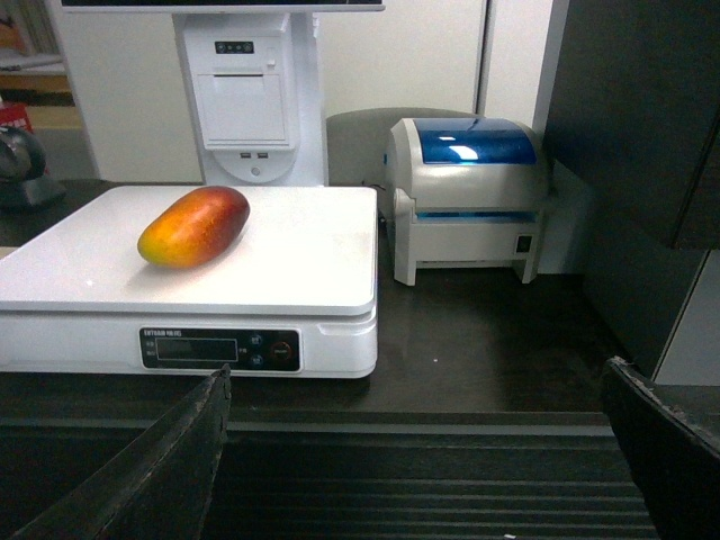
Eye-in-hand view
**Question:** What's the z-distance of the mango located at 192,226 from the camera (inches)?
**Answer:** 15.2 in

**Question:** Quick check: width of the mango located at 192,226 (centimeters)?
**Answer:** 6.0 cm

